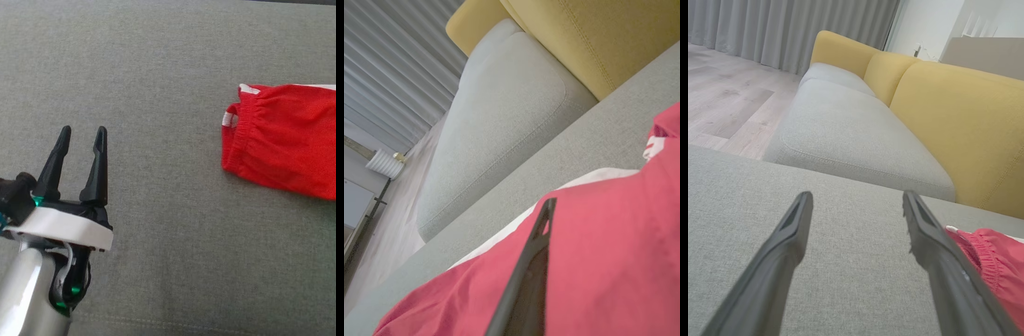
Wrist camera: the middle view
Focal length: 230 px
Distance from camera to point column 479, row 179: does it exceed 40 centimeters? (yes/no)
yes

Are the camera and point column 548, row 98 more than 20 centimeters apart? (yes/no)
yes

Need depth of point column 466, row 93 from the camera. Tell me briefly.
Approximately 105.8 centimeters.

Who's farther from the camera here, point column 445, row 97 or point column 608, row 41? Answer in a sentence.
Point column 445, row 97 is farther.

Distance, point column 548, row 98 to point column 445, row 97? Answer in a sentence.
That's roughly 349.2 centimeters.

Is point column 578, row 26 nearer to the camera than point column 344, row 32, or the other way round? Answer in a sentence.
I'd say point column 578, row 26.

